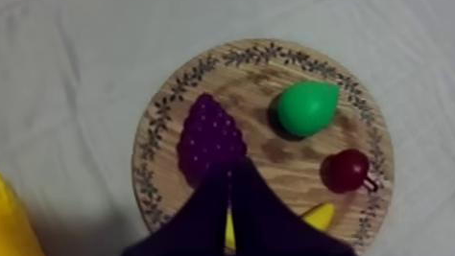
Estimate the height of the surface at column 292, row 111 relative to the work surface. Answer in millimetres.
It's 50 mm up.
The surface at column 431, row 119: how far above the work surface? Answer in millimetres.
Its height is 0 mm.
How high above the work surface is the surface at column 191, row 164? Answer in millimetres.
Its height is 15 mm.
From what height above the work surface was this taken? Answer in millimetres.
The camera is at 443 mm.
